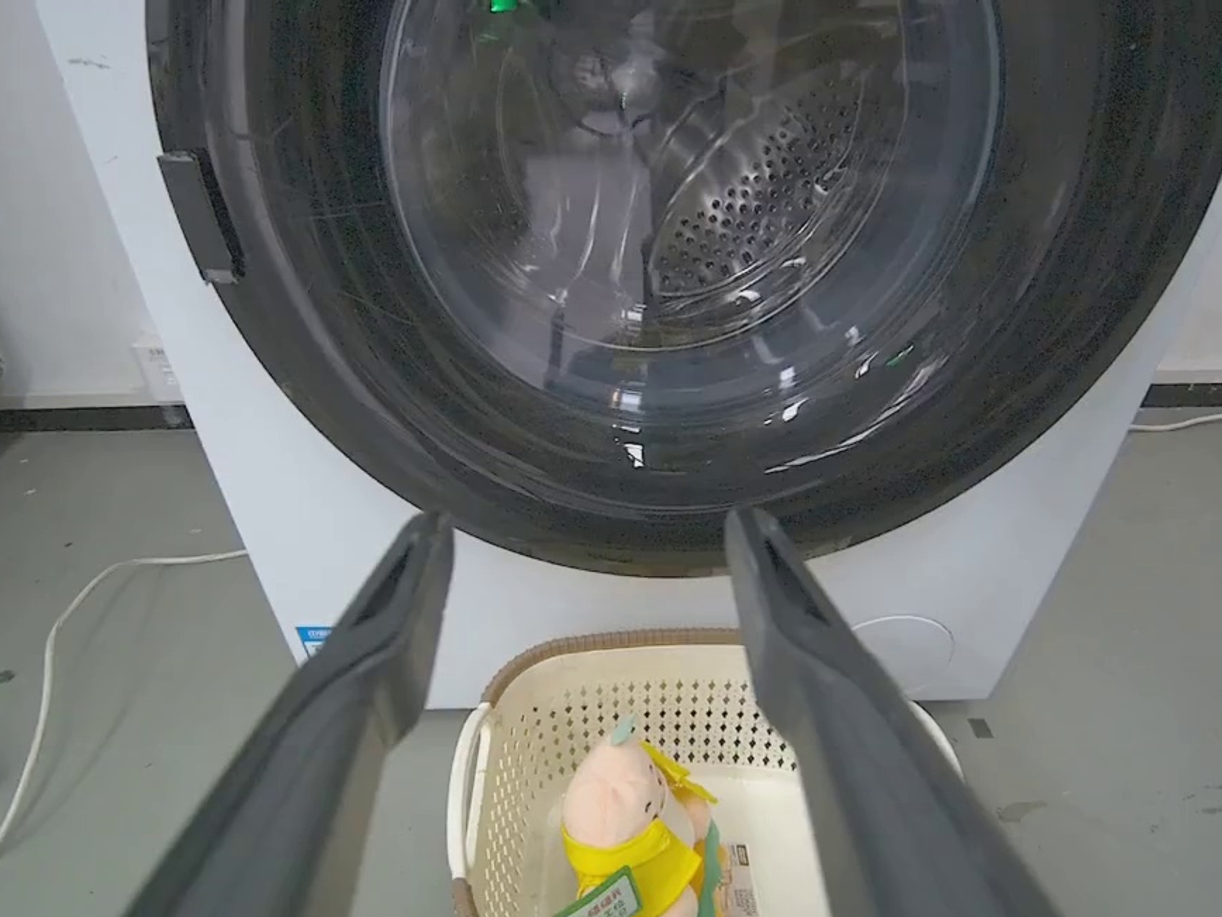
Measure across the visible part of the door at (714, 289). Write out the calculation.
Actual size ≈ 47.9 cm
Edges: (216, 289), (1174, 289)
Apparent size = 1174 − 216 = 958 px
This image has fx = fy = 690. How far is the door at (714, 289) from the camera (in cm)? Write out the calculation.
Distance from the camera = focal length × actual size / apparent size = 690 × 47.9 / 958 = 34.5 cm
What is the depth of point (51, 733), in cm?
65.7
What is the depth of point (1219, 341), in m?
0.974
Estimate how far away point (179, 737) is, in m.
0.649
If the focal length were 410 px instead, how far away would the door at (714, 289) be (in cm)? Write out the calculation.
Distance from the camera = focal length × actual size / apparent size = 410 × 47.9 / 958 = 20.5 cm
